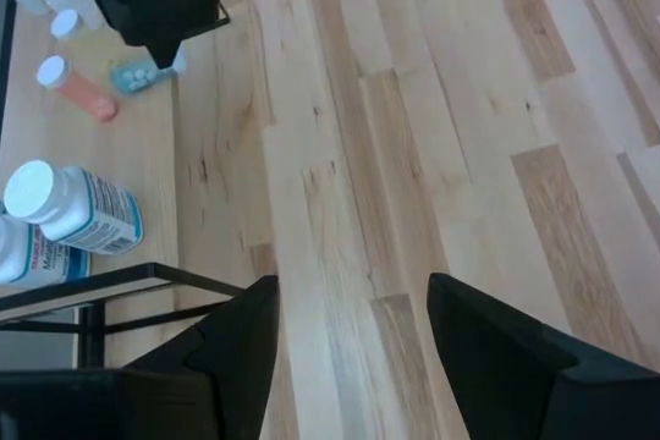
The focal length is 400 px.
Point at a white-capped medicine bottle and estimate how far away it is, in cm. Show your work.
Location: (83, 209)
Edges: (62, 243), (89, 171)
Apparent span = sqrt((89 - 62)^2 + (243 - 171)^2) = 77 px
True span ≈ 5.3 cm
Distance from the camera = focal length * true span / apparent span = 400 * 5.3 / 77 = 27.5 cm
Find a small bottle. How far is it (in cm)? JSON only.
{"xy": [59, 77], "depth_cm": 30.9}
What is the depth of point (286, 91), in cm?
50.2
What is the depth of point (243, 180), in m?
0.481
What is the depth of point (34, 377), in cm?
3.6
